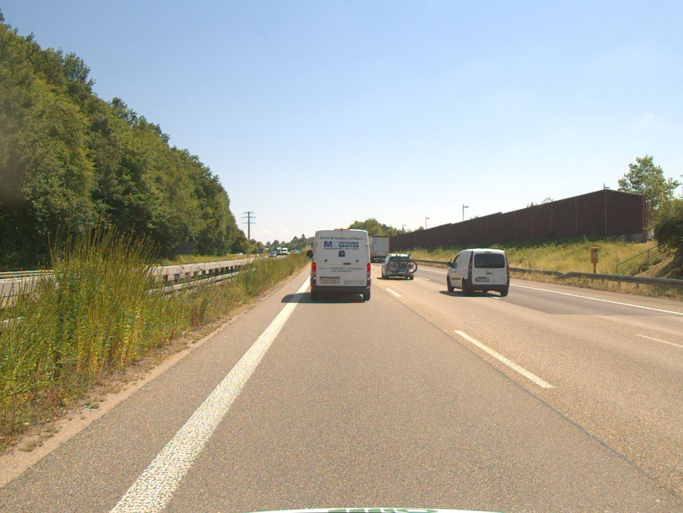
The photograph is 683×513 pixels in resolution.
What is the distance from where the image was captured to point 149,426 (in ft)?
20.2

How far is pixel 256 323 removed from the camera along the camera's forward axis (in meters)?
15.3

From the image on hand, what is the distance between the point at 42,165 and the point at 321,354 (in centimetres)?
4839

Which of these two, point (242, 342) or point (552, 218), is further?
point (552, 218)

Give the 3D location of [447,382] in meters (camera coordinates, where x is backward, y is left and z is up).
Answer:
(-8.39, -1.29, -1.46)

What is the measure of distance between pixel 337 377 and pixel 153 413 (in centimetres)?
268

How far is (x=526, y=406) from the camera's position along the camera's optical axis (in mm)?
7168

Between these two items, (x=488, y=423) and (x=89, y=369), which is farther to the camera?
(x=89, y=369)

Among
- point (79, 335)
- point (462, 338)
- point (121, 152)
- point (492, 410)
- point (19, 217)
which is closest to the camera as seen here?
point (492, 410)

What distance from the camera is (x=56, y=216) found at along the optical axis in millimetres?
61796

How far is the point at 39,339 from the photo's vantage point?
7425mm

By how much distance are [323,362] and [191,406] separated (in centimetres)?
316

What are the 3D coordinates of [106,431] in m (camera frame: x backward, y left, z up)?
(-6.04, 2.05, -1.46)

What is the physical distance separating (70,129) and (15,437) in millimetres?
61682

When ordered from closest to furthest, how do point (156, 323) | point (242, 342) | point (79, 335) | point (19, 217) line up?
1. point (79, 335)
2. point (156, 323)
3. point (242, 342)
4. point (19, 217)

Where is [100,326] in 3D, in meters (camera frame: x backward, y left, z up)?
(-8.46, 2.94, -0.82)

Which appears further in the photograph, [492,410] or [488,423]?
[492,410]

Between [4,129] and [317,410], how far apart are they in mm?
47668

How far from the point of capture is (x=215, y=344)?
1177 centimetres

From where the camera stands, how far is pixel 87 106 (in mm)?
75905

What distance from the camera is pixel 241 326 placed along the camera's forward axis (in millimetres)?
14720

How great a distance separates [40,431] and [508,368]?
6062 mm

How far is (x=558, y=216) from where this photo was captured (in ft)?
208
